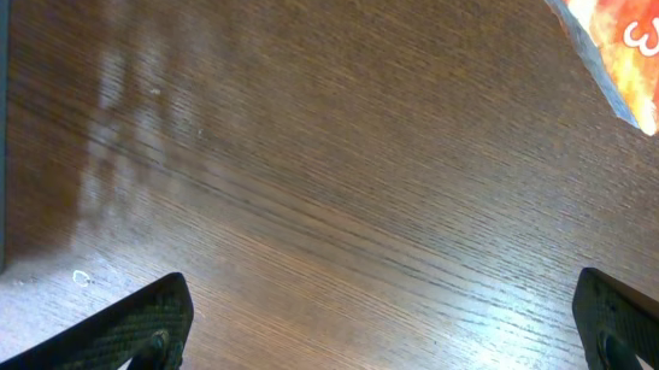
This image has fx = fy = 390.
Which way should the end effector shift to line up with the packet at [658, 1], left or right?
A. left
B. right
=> B
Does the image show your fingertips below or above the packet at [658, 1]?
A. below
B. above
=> A
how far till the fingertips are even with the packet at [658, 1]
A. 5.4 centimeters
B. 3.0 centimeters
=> A
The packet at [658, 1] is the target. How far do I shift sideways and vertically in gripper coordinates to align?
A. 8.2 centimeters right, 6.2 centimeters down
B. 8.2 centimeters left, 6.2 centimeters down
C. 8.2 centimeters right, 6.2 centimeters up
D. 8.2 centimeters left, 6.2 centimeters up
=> C
